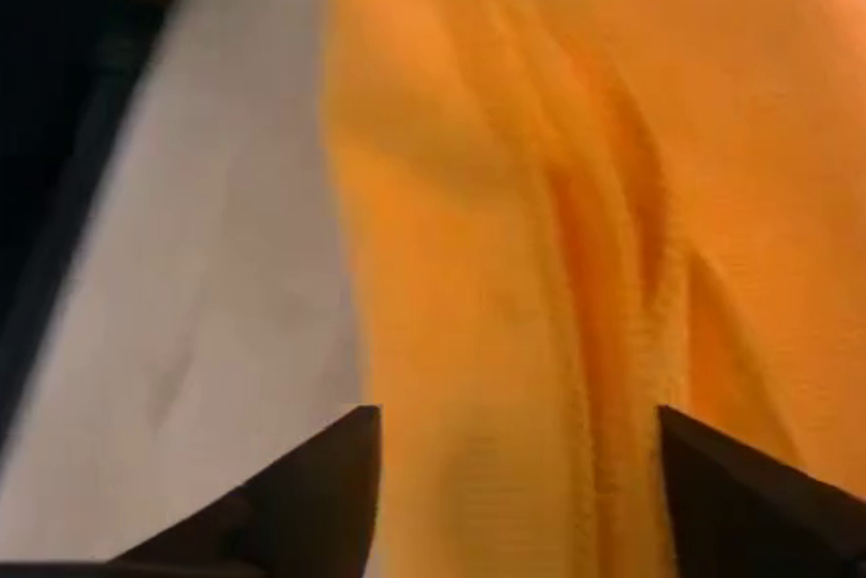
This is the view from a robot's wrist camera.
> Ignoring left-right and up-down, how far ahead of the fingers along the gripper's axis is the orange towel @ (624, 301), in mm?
About 28 millimeters.
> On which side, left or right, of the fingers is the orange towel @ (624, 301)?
Right.
